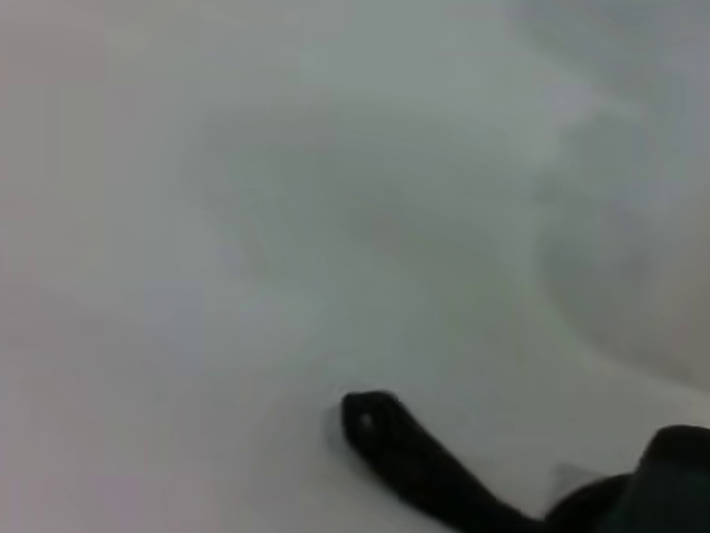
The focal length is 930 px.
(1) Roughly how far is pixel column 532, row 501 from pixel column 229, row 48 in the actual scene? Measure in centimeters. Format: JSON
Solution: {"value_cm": 16.6}
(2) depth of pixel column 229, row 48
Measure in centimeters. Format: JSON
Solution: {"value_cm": 29.5}
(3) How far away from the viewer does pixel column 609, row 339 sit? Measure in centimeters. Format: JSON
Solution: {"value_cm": 25.3}
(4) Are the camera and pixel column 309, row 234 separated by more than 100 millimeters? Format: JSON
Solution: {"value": true}
